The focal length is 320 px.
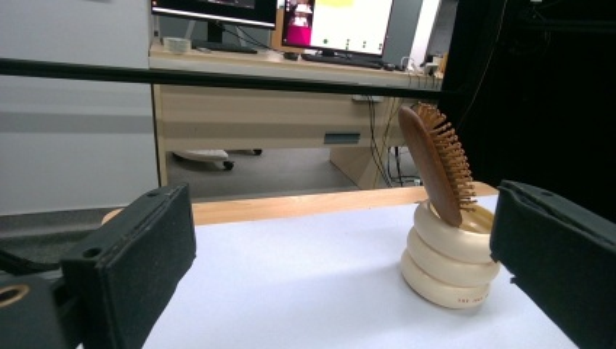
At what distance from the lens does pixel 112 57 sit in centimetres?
117.1

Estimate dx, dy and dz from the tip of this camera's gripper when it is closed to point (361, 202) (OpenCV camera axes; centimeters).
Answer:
(8.8, 4.5, 47.4)

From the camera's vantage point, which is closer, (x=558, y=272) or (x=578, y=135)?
(x=558, y=272)

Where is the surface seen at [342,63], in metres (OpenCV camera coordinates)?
(0.176, -0.584, 1.652)

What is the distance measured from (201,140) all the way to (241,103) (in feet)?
0.825

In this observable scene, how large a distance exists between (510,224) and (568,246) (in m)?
0.016

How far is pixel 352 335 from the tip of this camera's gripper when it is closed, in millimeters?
248

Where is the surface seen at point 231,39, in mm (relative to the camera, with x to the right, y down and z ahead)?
(-434, -760, 1774)

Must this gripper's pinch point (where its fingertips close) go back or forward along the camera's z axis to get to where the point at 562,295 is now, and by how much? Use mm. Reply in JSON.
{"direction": "back", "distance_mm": 43}

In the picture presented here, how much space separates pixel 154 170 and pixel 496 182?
165.6 centimetres

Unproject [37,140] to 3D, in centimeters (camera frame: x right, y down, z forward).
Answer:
(-103.3, -13.0, 118.9)

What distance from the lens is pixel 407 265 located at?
1.235 feet

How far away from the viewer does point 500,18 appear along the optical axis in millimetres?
1289

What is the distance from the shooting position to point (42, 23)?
1066mm

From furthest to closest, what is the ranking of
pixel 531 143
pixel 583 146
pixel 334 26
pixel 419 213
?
pixel 334 26, pixel 531 143, pixel 583 146, pixel 419 213

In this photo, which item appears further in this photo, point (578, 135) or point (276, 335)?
point (578, 135)

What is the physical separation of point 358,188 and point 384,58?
801mm

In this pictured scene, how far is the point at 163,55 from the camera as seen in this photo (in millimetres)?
1205

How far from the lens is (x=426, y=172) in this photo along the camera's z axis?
30.2cm

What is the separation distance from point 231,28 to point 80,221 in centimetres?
123.3

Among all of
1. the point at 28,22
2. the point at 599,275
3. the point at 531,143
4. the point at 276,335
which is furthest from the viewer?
the point at 531,143

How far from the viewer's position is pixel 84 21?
3.614 feet

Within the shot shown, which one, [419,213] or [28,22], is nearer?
[419,213]

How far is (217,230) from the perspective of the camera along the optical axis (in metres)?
0.433

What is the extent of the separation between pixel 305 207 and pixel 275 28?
4.682 feet

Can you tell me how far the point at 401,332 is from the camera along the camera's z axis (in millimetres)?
318

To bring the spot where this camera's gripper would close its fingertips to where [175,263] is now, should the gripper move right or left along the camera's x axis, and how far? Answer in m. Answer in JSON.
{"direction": "left", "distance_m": 0.044}
